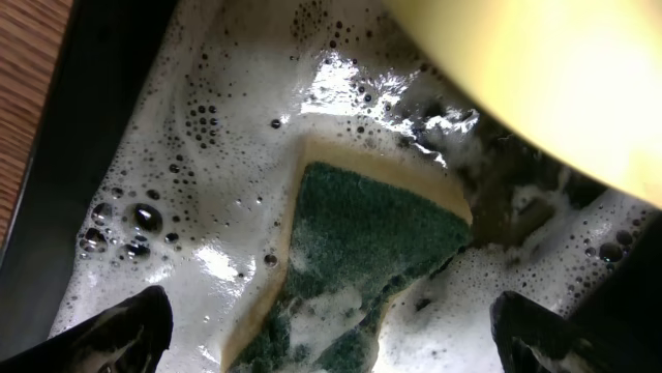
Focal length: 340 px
the spot at (171, 224) compared to the black tray located at (62, 187), nearer: The black tray located at (62, 187)
more distant of the green sponge located at (361, 238) / the spot at (513, 182): The spot at (513, 182)
distance camera to the spot at (412, 201): 9 centimeters
farther object (the spot at (126, 109) | the spot at (439, 180)): The spot at (439, 180)
the spot at (90, 229) range from camera: 11 centimeters
distance from camera to the spot at (170, 142): 10 centimeters
